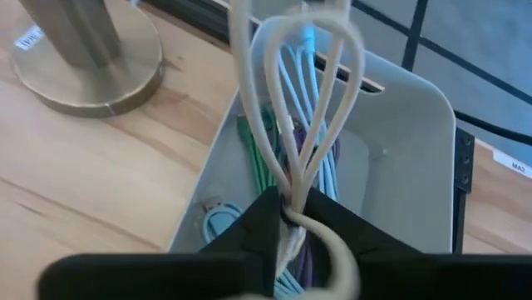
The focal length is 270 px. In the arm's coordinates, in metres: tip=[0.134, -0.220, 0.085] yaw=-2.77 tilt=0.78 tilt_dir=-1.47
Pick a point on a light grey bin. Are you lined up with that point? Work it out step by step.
Light grey bin: pixel (403, 142)
Going straight down, the gripper lands at: (292, 198)
Error right in the image ≈ 0.111 m
Error up in the image ≈ 0.061 m
Image right, in the arm's axes = (cos(yaw), sin(yaw)) = (cos(-2.77), sin(-2.77)) = (-0.932, -0.363)
Image up, in the arm's axes = (-sin(yaw), cos(yaw)) = (0.363, -0.932)
Move = error right × image right + error up × image up = 0.111 × (-0.932, -0.363) + 0.061 × (0.363, -0.932) = (-0.081, -0.097) m
Goal = tip + move = (0.134, -0.220) + (-0.081, -0.097) = (0.053, -0.317) m
Distance to move = √((-0.081)² + (-0.097)²) = 0.126 m
Lined up (within 0.02 m)? 0.126 ≥ 0.02, so no
